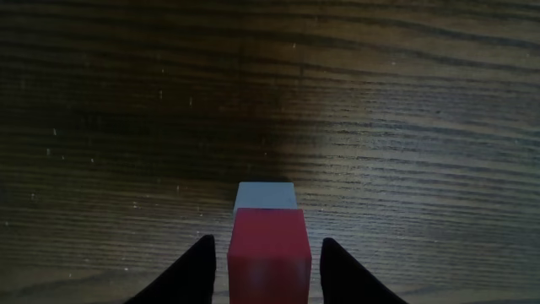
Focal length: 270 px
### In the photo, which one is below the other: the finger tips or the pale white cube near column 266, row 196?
The finger tips appear below the pale white cube near column 266, row 196 in the photo.

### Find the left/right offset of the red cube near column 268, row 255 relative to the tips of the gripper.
It's 0.2 cm to the right.

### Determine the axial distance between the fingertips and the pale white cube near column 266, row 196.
Approximately 2.7 cm.

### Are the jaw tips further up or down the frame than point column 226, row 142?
In the frame, the jaw tips appear further down.

